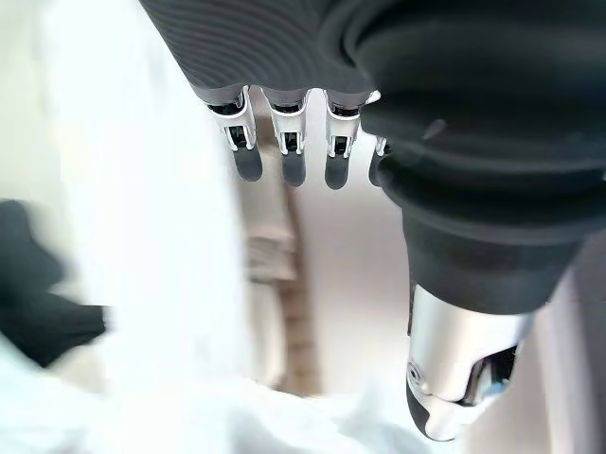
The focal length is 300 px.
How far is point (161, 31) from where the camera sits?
0.235 ft

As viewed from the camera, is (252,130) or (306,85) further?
(252,130)

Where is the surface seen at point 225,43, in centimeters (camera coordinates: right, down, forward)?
(-1.9, -4.7, 7.0)

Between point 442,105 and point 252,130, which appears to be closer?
point 442,105

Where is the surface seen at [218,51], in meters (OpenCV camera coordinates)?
(-0.022, -0.048, 0.074)

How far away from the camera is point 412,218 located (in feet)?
0.220

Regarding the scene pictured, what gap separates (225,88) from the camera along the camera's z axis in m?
0.099

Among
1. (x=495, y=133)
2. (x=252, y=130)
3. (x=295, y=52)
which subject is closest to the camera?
(x=495, y=133)

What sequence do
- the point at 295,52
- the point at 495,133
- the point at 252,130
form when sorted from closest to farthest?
the point at 495,133 < the point at 295,52 < the point at 252,130

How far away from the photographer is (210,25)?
0.216ft

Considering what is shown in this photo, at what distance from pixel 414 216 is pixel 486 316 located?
0.029m

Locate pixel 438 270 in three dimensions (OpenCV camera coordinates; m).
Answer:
(0.031, 0.007, 0.069)

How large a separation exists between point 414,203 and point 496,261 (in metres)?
0.021

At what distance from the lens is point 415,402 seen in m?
0.091

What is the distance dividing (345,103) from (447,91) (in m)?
0.088

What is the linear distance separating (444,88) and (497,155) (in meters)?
0.014

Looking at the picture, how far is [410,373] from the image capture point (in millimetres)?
90

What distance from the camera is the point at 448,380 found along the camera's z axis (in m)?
0.079

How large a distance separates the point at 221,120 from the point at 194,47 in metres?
0.070

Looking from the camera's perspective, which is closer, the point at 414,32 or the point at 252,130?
the point at 414,32

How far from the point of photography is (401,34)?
49 millimetres

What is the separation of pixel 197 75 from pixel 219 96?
2.7cm

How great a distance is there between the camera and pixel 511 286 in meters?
0.063
